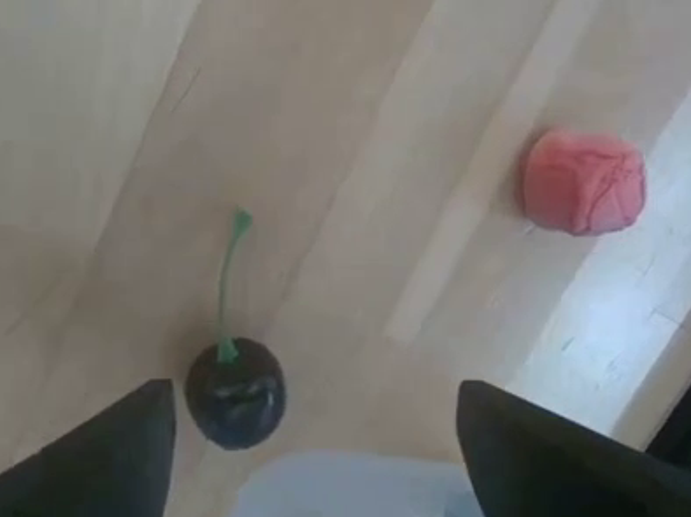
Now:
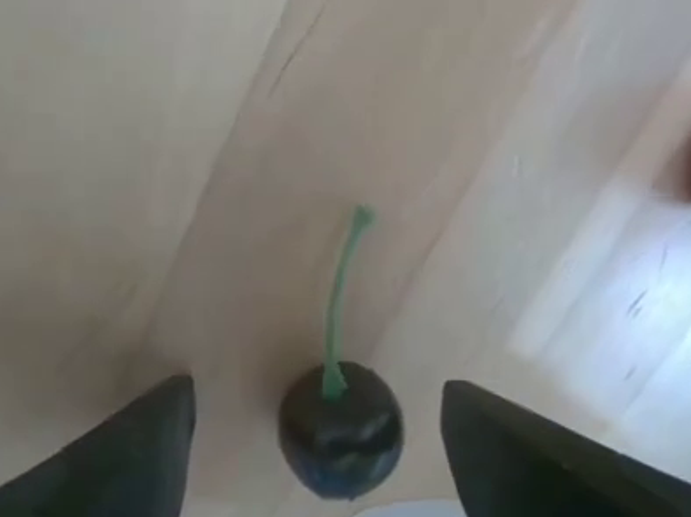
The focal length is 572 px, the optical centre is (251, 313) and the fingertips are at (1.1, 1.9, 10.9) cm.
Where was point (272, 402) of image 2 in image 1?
[183, 371]
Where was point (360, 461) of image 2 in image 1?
[249, 412]
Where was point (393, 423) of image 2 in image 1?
[280, 385]
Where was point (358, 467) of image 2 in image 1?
[248, 417]
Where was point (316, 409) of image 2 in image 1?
[212, 371]
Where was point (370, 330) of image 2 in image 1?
[262, 314]
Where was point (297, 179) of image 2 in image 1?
[194, 192]
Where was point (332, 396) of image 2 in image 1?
[225, 361]
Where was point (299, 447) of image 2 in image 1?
[203, 404]
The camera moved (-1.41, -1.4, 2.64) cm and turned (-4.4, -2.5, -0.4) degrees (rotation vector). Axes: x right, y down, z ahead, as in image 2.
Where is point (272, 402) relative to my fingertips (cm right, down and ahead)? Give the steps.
In image 1: (183, 371)
Lens distortion: small
Corrected for the turn = (183, 371) rotated by (4.4, 2.5, 0.4) degrees = (208, 326)
Parallax in y = 326 - 402 = -76 px
Pixels from centre = 326 - 313 = 13 px
Depth = (focal length * move down - pixels from centre * move ahead) / parallax = (572 * (-1.4) - 13 * 2.64) / (-76) = (-800.8 - 34.32) / (-76) = -835.12 / (-76) = 11.0 cm
Right of the camera = (x - centre x) * depth / focal length = (272 - 251) * 11.0 / 572 = 0.4 cm
Down from the camera = (y - centre y) * depth / focal length = (402 - 313) * 11.0 / 572 = 1.7 cm
Offset = (right, down, depth) - fingertips = (0.4, 1.7, 11.0) - (1.1, 1.9, 10.9) = (-0.7, -0.2, 0.1) cm
Between the fingers? yes
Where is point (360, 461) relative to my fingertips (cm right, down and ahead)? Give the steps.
In image 1: (249, 412)
Lens distortion: small
Corrected for the turn = (249, 412) rotated by (4.4, 2.5, 0.4) degrees = (273, 367)
Parallax in y = 367 - 461 = -94 px
Pixels from centre = 367 - 313 = 54 px
Depth = (focal length * move down - pixels from centre * move ahead) / parallax = (572 * (-1.4) - 54 * 2.64) / (-94) = (-800.8 - 142.56) / (-94) = -943.36 / (-94) = 10.0 cm
Right of the camera = (x - centre x) * depth / focal length = (360 - 251) * 10.0 / 572 = 1.9 cm
Down from the camera = (y - centre y) * depth / focal length = (461 - 313) * 10.0 / 572 = 2.6 cm
Offset = (right, down, depth) - fingertips = (1.9, 2.6, 10.0) - (1.1, 1.9, 10.9) = (0.8, 0.7, -0.9) cm
Between the fingers? yes
